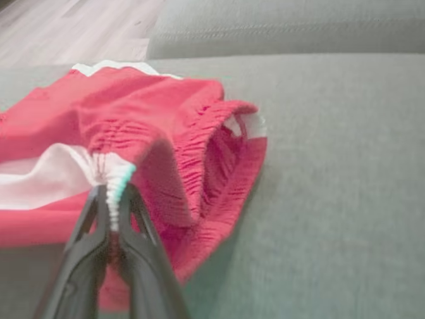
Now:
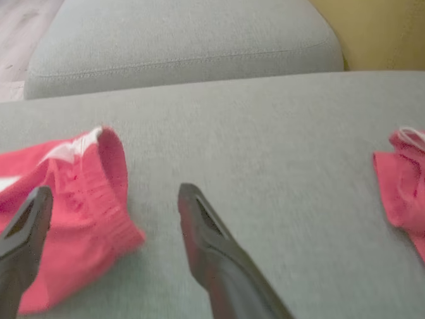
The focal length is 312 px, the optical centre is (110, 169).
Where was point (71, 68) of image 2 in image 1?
[202, 26]
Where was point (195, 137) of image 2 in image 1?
[355, 130]
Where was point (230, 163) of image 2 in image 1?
[405, 176]
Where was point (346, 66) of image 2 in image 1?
out of view
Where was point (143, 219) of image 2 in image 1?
[260, 227]
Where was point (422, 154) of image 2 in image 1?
out of view
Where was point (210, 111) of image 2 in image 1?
[385, 96]
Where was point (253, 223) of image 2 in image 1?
out of view
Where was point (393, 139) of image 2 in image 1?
out of view
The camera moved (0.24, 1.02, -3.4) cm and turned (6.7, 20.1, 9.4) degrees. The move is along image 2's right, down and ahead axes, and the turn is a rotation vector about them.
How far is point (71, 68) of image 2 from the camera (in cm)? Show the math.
In image 1: (202, 26)
Lens distortion: small
With the camera's turn undone = (202, 26) rotated by (-6.7, -20.1, -9.4) degrees = (69, 68)
Parallax in x = 69 - 71 = -2 px, too small to triangulate
Estimated depth ≈ 54.0 cm
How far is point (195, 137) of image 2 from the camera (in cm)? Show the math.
In image 1: (355, 130)
Lens distortion: too large to triangulate
Estimated depth ≈ 29.4 cm
